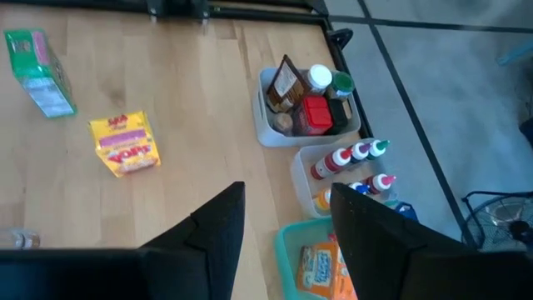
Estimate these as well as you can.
| the yellow box @ (125, 143) - width (millimeters) | 71 |
| depth of the yellow box @ (125, 143) (millimeters) | 351 |
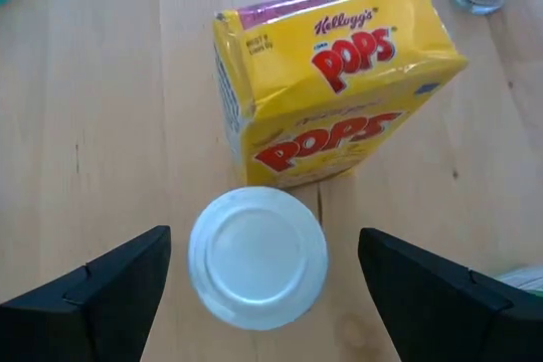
| the bagel seasoning jar - width (millimeters) | 44 |
| depth of the bagel seasoning jar (millimeters) | 101 |
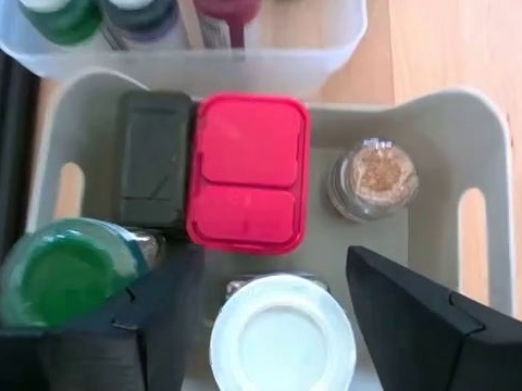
| the red box @ (248, 168) - width (millimeters) | 47 |
| depth of the dark box @ (152, 158) (millimeters) | 143 |
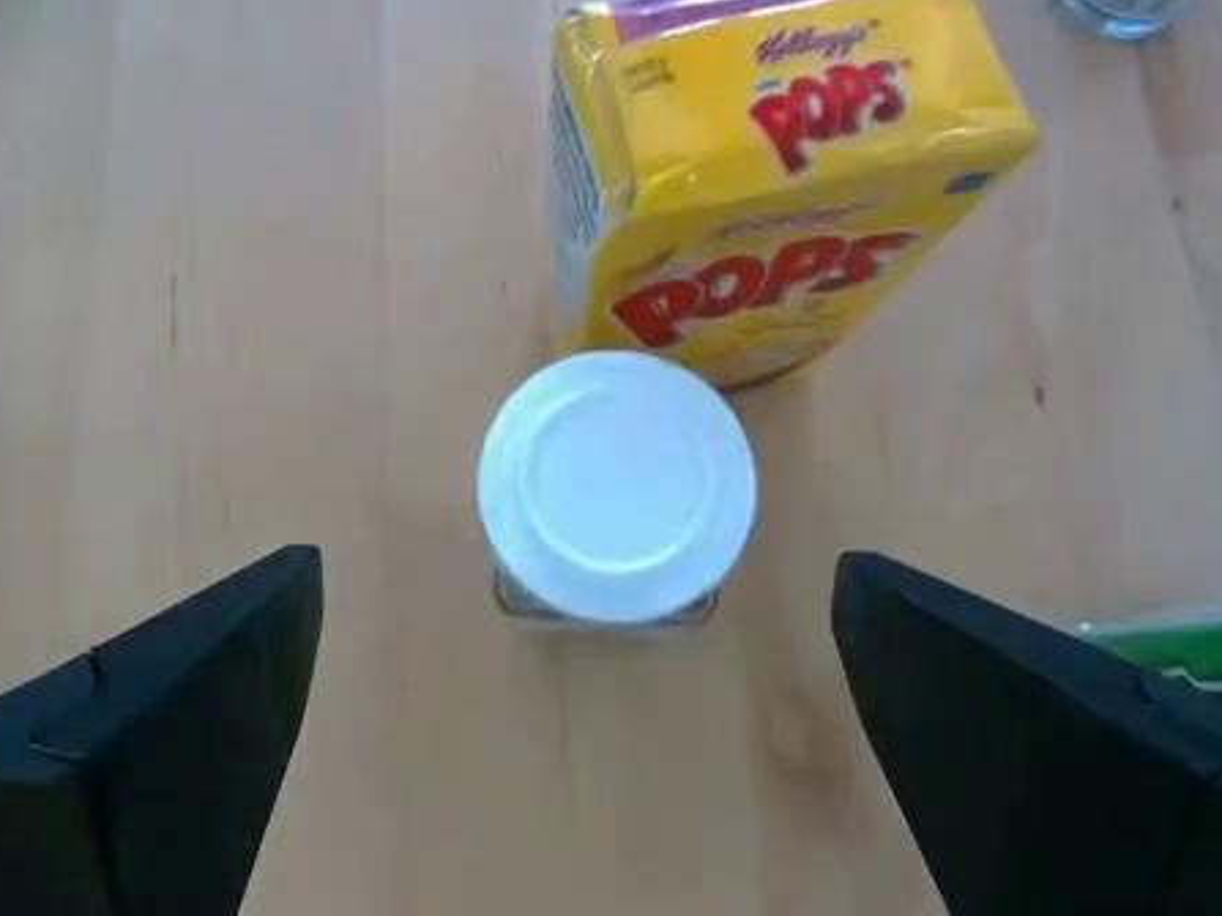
| the white-capped seasoning jar - width (millimeters) | 45 |
| depth of the white-capped seasoning jar (millimeters) | 142 |
